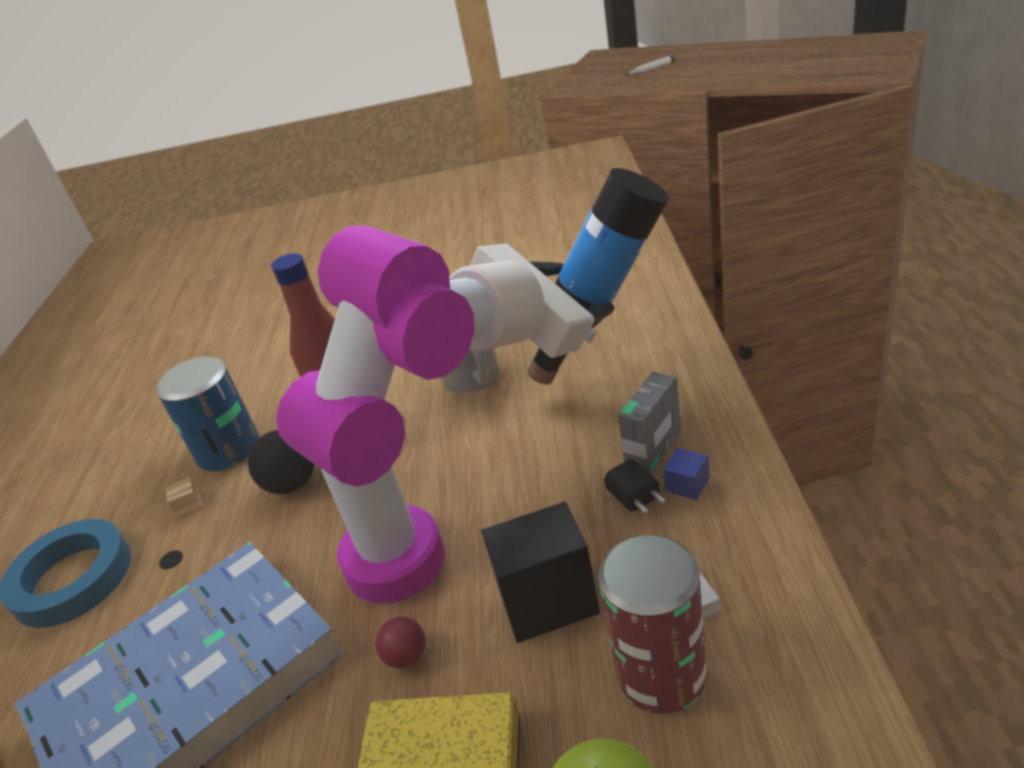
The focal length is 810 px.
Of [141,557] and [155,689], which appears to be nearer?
[155,689]

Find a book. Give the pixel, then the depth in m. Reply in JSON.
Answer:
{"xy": [183, 674], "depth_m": 0.643}

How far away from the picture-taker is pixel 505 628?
663 millimetres

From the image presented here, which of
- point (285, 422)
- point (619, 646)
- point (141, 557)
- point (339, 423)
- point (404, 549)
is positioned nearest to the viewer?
point (619, 646)

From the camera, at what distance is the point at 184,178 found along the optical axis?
14.616ft

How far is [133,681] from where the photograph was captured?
2.122ft

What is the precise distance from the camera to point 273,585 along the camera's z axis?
701mm

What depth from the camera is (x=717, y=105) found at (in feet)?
6.00

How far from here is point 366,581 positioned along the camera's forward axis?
0.69 m

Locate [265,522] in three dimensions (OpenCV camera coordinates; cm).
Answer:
(-24.9, 14.0, 81.8)

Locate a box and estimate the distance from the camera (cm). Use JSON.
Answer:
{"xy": [650, 421], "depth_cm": 74.2}

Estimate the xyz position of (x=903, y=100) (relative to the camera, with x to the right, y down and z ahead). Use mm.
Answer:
(665, -482, 1378)

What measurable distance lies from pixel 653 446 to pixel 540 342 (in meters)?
0.15

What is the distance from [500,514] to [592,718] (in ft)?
0.74

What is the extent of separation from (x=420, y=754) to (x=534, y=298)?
362 millimetres

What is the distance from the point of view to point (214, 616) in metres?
0.69

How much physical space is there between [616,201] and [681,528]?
0.974 feet

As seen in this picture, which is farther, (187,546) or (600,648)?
(187,546)

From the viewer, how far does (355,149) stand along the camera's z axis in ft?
14.17
